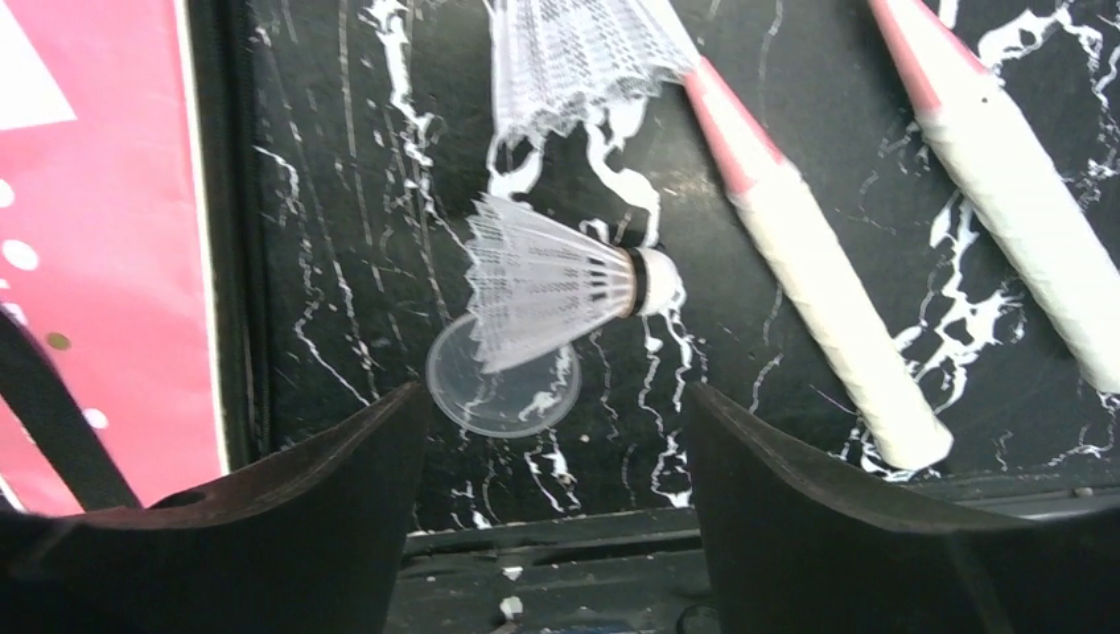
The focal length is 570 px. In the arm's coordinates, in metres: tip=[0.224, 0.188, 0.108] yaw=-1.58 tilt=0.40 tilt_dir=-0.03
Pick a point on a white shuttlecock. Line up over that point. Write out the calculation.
White shuttlecock: pixel (555, 283)
Spot straight below the gripper: (555, 304)
Gap right in the picture ≈ 0.001 m
Gap up in the picture ≈ 0.006 m
Picture right, in the arm's axes = (cos(yaw), sin(yaw)) = (cos(-1.58), sin(-1.58)) = (-0.009, -1.000)
Picture up, in the arm's axes = (-sin(yaw), cos(yaw)) = (1.000, -0.009)
Move = gap right * picture right + gap up * picture up = 0.001 * (-0.009, -1.000) + 0.006 * (1.000, -0.009) = (0.006, -0.001) m
New position = tip + move = (0.224, 0.188) + (0.006, -0.001) = (0.230, 0.187) m
Length of the move = sqrt(0.006^2 + (-0.001)^2) = 0.006 m
Already lined up (within 0.02 m)? 0.006 < 0.02, so yes
